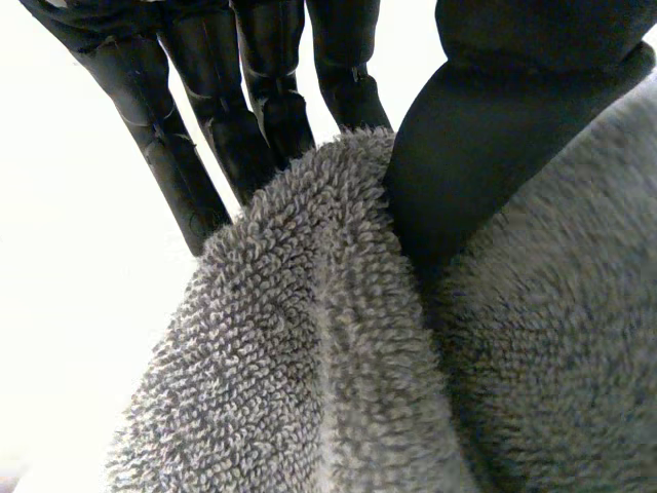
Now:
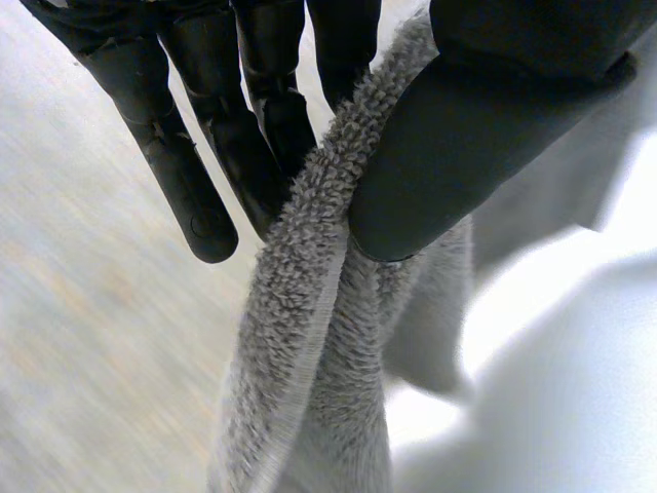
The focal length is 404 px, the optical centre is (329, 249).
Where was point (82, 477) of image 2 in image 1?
out of view
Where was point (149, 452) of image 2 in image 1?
out of view
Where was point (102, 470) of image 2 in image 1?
out of view
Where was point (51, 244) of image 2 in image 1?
out of view
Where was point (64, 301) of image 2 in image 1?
out of view
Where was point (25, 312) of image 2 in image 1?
out of view
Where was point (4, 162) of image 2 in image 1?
out of view
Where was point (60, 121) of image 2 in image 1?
out of view
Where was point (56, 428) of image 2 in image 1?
out of view
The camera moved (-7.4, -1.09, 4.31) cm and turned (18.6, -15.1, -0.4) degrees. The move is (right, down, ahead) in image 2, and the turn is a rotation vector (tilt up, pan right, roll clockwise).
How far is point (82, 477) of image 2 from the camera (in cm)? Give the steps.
Same point in image 1: out of view, so can't triangulate
Depth by eye ≈ 52.5 cm
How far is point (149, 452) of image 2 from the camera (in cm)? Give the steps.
Same point in image 1: out of view, so can't triangulate
Depth by eye ≈ 54.8 cm
